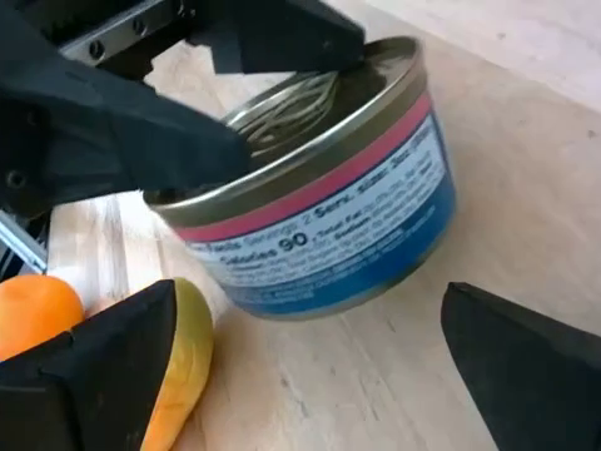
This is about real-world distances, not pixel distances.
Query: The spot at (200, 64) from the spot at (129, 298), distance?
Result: 25.0 cm
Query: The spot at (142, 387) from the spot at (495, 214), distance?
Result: 10.2 cm
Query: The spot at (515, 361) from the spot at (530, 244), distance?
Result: 4.1 cm
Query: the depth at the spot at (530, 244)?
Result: 11.0 cm
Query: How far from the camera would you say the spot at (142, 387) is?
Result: 8.2 cm
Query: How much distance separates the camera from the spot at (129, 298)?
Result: 9.0 cm
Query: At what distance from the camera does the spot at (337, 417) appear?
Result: 13.4 cm
